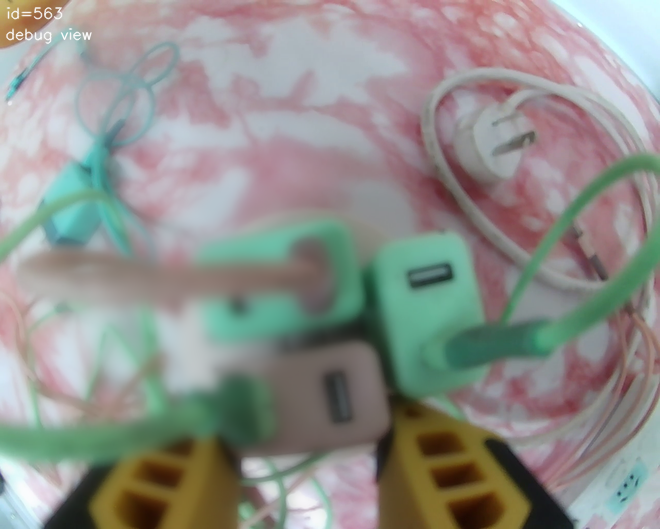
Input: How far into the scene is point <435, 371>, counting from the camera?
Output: 7.5 cm.
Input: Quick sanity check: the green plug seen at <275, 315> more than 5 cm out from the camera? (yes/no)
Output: Yes.
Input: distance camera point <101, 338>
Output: 17.1 cm.
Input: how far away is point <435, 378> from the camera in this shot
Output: 7.5 cm.
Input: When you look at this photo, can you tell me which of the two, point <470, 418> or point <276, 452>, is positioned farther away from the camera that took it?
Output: Point <470, 418>.
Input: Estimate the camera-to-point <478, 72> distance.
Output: 15.9 cm.
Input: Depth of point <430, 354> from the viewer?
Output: 6.9 cm.
